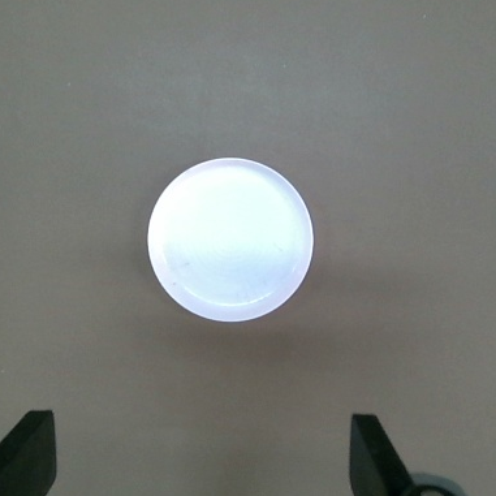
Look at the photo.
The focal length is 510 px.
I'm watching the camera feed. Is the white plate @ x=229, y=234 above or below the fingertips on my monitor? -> above
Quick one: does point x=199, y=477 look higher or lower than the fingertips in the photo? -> lower
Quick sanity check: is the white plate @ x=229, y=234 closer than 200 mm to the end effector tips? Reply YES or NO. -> NO
